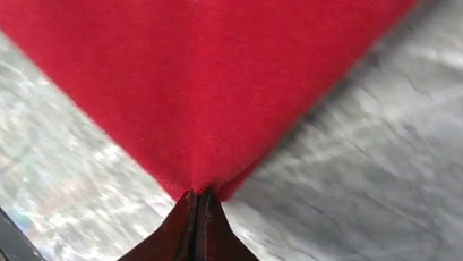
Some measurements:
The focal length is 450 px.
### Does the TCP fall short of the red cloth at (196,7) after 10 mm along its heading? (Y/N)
Y

